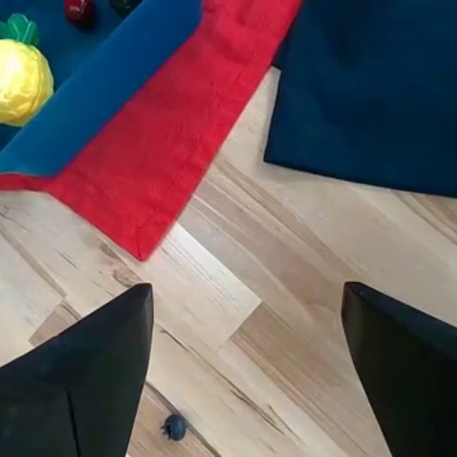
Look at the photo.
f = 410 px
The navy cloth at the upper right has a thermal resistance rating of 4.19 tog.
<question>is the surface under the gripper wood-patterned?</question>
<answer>Yes, it is.</answer>
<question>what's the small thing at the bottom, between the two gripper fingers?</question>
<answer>It's a small, round, dark blue object that looks like a blueberry.</answer>
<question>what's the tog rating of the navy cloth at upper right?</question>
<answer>4.19 tog</answer>
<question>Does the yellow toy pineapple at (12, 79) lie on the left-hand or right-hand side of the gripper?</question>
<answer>Left!</answer>
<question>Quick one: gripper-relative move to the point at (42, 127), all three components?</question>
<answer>Shift 0.109 metres to the left, 0.028 metres up and 0.143 metres forward.</answer>
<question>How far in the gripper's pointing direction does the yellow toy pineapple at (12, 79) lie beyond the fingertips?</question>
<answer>That'd be 0.171 metres.</answer>
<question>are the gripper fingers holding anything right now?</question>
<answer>No, they're empty.</answer>
